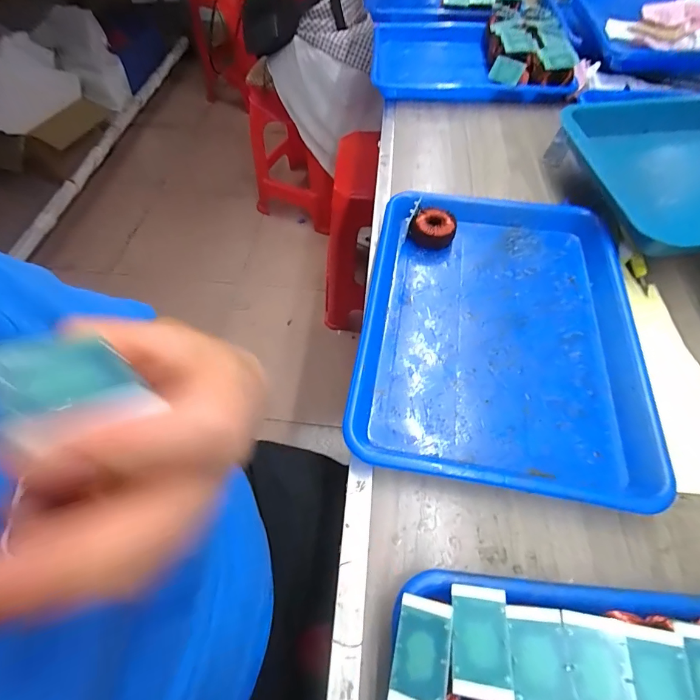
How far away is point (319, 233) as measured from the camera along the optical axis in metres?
1.517

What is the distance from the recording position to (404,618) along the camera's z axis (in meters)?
0.212

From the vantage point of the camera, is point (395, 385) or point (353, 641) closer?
point (353, 641)

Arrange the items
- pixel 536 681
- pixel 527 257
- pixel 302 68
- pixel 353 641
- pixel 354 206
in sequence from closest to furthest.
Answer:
pixel 536 681, pixel 353 641, pixel 527 257, pixel 354 206, pixel 302 68

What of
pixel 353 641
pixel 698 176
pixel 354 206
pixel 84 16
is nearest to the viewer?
pixel 353 641

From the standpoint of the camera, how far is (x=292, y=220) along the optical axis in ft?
5.011

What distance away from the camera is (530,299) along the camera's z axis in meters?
0.387

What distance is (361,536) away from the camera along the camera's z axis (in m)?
0.277

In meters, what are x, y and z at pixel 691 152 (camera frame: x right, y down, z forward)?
(0.461, -0.267, 0.490)

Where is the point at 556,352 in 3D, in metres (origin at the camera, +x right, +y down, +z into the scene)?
(0.202, 0.003, 0.355)

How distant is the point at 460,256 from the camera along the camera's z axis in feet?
1.390

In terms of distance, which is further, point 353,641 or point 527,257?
point 527,257

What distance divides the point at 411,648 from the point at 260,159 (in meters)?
1.581

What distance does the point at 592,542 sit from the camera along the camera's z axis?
10.71 inches

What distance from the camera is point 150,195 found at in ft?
5.689

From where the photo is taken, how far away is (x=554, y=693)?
0.187 meters

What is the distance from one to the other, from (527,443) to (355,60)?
3.606ft

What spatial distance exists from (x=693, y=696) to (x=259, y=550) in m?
0.288

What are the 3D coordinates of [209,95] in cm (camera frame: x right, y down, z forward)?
(-78.1, -141.1, 201.5)

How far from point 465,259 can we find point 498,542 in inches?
11.46

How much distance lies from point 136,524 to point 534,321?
0.381 metres

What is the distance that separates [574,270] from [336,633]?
411mm

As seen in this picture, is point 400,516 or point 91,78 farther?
point 91,78
